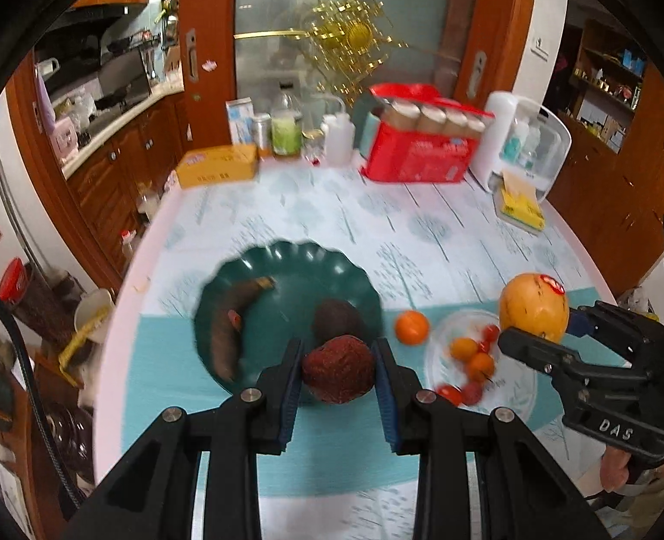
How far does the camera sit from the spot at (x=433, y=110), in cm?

approx. 45 centimetres

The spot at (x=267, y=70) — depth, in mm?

approx. 510 millimetres

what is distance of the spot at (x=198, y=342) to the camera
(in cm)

approx. 28 centimetres

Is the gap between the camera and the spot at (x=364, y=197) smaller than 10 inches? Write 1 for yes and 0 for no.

0

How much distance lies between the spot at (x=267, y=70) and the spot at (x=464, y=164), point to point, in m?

approx. 0.54 metres

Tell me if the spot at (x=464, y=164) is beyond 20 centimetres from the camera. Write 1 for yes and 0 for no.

1

